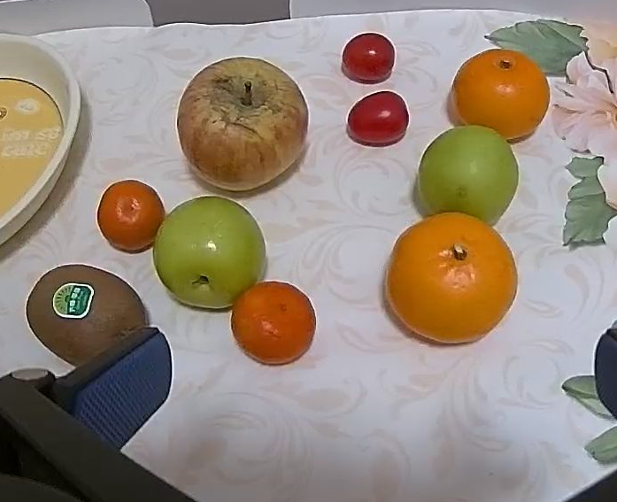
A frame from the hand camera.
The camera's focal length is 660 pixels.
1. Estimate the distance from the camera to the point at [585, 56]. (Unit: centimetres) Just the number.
40.8
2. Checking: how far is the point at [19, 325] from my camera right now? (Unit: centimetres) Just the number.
33.4
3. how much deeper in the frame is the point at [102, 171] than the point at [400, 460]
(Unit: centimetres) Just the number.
10.5
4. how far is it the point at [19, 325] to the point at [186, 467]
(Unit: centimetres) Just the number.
12.4
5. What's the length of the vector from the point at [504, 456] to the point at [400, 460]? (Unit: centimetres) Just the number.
4.7
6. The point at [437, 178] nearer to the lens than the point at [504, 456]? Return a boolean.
False
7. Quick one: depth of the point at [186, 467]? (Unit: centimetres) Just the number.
28.8
